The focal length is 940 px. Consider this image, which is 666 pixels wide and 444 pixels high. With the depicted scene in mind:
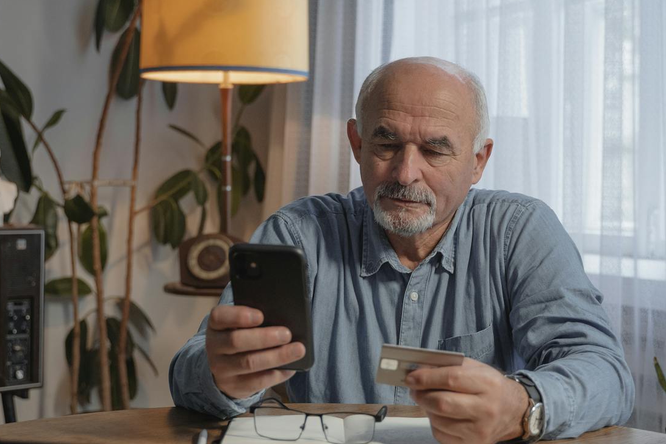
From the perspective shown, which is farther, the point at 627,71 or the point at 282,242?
the point at 627,71

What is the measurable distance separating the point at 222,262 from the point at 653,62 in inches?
61.4

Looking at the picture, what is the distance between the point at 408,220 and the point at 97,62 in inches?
82.1

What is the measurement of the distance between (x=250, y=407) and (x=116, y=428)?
7.5 inches

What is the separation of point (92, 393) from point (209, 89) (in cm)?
120

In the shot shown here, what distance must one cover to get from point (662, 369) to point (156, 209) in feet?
6.30

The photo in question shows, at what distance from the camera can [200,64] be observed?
98.8 inches

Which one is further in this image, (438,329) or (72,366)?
(72,366)

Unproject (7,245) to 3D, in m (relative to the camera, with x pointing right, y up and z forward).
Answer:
(-0.83, -0.06, 2.43)

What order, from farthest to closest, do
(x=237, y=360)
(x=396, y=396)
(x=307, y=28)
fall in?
(x=307, y=28) > (x=396, y=396) > (x=237, y=360)

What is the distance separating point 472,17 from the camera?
8.75ft

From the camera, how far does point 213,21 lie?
2.52 meters

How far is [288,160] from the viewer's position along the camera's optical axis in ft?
11.1

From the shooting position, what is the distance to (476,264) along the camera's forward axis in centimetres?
161

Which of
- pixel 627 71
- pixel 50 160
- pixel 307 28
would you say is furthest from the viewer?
pixel 50 160

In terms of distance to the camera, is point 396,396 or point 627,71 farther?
point 627,71

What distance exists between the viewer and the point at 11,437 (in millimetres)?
1243

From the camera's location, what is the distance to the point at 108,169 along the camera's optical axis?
11.2 ft

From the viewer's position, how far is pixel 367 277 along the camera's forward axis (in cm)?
163

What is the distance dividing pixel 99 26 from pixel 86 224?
681 millimetres

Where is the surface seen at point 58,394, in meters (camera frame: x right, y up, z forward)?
(-0.96, -0.60, 3.35)

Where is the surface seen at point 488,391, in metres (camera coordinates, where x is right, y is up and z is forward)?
(0.18, -0.19, 1.08)

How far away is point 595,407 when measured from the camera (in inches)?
49.3
